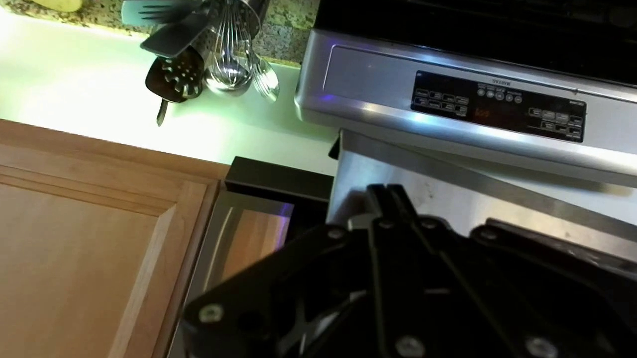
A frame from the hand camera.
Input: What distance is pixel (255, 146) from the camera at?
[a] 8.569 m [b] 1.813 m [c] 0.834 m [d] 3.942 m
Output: c
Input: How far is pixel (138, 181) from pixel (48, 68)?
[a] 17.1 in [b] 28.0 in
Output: b
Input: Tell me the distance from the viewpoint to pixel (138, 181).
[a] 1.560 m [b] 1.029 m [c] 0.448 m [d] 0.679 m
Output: c
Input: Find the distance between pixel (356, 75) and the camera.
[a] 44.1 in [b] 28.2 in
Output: b
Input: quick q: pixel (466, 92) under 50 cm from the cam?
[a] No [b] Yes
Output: a
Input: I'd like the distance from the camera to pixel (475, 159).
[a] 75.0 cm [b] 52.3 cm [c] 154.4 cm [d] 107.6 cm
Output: a
